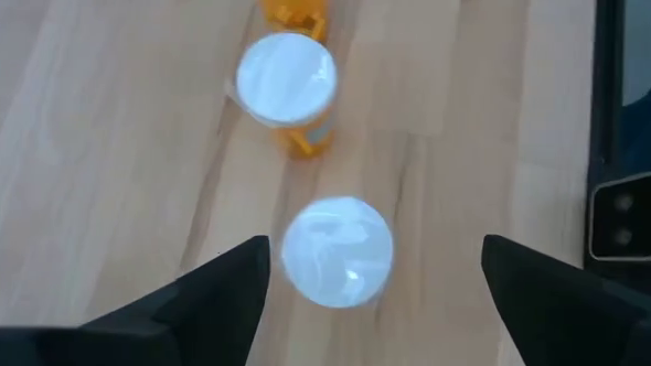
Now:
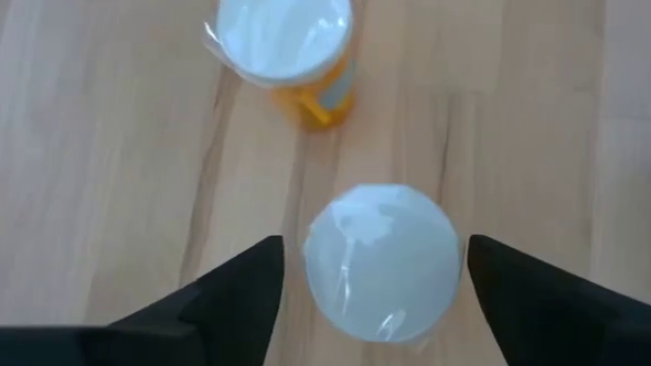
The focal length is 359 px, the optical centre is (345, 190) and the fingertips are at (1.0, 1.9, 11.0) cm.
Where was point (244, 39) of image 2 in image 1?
[257, 89]
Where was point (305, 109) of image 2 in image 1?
[295, 144]
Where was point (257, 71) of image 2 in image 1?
[265, 114]
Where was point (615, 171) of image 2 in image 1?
[526, 205]
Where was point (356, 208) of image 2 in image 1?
[323, 216]
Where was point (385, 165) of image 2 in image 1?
[354, 189]
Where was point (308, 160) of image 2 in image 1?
[292, 182]
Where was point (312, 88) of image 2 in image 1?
[304, 129]
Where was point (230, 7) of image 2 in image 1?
[247, 63]
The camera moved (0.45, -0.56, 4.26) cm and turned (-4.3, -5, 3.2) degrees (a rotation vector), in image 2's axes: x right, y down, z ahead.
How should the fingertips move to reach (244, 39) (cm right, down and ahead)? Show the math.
In image 1: (257, 89)
Lens distortion: small
With the camera's turn undone = (257, 89) rotated by (4.3, 5, -3.2) degrees = (282, 66)
Parallax in x = 282 - 244 = 38 px
Pixels from centre = 282 - 345 = -63 px
Depth = (focal length * move right - pixels from centre * move ahead) / parallax = (359 * 0.45 - (-63) * 4.26) / 38 = (161.55 - (-268.38)) / 38 = 429.93 / 38 = 11.3 cm
Right of the camera = (x - centre x) * depth / focal length = (244 - 345) * 11.3 / 359 = -3.2 cm
Down from the camera = (y - centre y) * depth / focal length = (39 - 190) * 11.3 / 359 = -4.8 cm
From the fingertips = (right, down, depth) - fingertips = (-3.2, -4.8, 11.3) - (1.0, 1.9, 11.0) = (-4.2, -6.7, 0.3) cm
Would closing now pinch that exact spot? no
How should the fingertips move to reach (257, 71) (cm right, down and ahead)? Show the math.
In image 1: (265, 114)
Lens distortion: small
With the camera's turn undone = (265, 114) rotated by (4.3, 5, -3.2) degrees = (291, 91)
Parallax in x = 291 - 257 = 34 px
Pixels from centre = 291 - 345 = -54 px
Depth = (focal length * move right - pixels from centre * move ahead) / parallax = (359 * 0.45 - (-54) * 4.26) / 34 = (161.55 - (-230.04)) / 34 = 391.59 / 34 = 11.5 cm
Right of the camera = (x - centre x) * depth / focal length = (257 - 345) * 11.5 / 359 = -2.8 cm
Down from the camera = (y - centre y) * depth / focal length = (71 - 190) * 11.5 / 359 = -3.8 cm
From the fingertips = (right, down, depth) - fingertips = (-2.8, -3.8, 11.5) - (1.0, 1.9, 11.0) = (-3.8, -5.7, 0.5) cm
Would closing now pinch that exact spot? no
